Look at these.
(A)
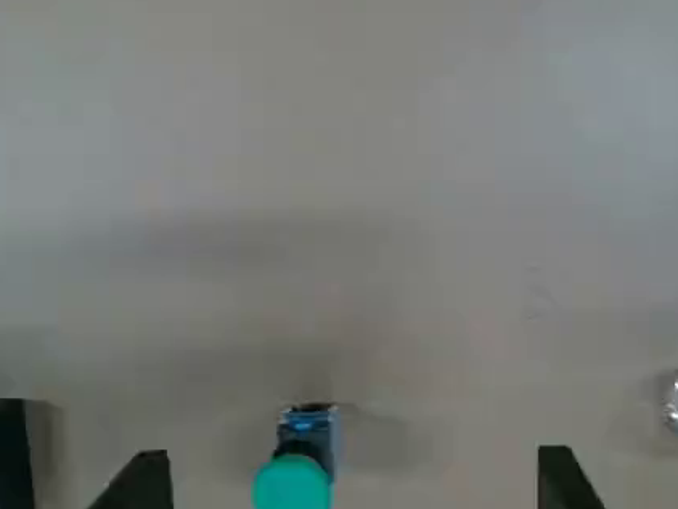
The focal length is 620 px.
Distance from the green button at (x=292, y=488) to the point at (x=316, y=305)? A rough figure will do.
approximately 10 cm
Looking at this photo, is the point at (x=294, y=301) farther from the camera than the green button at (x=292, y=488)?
yes
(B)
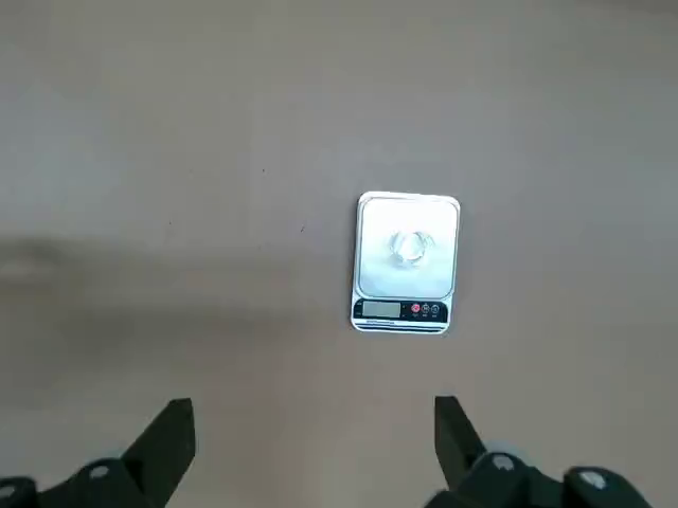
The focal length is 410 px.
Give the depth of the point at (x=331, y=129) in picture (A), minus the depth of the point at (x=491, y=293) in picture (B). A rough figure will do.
-27 cm
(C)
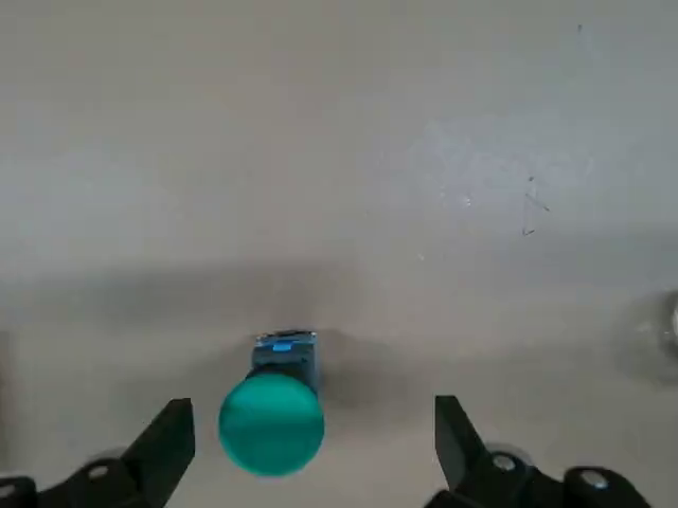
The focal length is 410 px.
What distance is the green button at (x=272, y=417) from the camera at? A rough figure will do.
approximately 15 cm
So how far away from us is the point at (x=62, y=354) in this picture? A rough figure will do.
approximately 22 cm
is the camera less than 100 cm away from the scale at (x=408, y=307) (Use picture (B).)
yes
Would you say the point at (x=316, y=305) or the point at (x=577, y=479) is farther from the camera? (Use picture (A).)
the point at (x=316, y=305)
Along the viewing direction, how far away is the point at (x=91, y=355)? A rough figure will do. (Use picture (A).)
approximately 39 cm
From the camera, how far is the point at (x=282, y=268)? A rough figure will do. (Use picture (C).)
approximately 22 cm
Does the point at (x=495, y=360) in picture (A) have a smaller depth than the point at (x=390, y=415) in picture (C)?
no
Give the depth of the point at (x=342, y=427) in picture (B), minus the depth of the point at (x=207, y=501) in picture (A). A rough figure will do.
24 cm
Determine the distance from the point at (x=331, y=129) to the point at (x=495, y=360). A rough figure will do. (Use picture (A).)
approximately 16 cm
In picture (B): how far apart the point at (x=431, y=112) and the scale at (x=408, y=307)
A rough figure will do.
approximately 28 cm
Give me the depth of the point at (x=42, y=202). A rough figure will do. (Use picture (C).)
approximately 22 cm
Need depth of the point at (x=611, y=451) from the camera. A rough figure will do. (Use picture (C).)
approximately 22 cm
